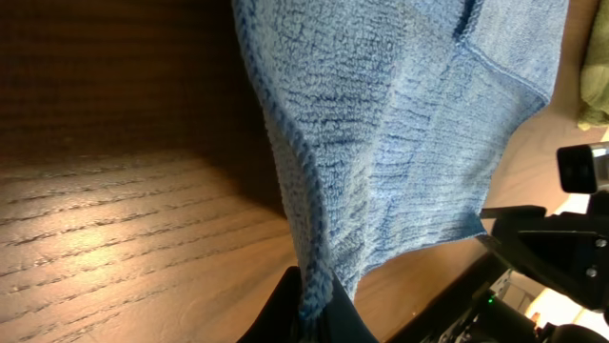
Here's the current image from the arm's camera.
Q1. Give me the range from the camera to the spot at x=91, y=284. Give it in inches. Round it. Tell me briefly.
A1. 4 in, roughly.

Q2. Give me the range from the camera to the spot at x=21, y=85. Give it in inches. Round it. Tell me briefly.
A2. 3 in, roughly.

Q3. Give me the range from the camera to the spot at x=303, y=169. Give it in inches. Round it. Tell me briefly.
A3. 3 in, roughly.

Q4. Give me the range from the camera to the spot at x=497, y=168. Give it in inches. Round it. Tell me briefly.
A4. 12 in, roughly.

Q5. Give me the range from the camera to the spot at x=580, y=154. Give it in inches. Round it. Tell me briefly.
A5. 10 in, roughly.

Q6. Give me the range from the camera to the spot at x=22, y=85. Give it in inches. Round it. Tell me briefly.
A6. 3 in, roughly.

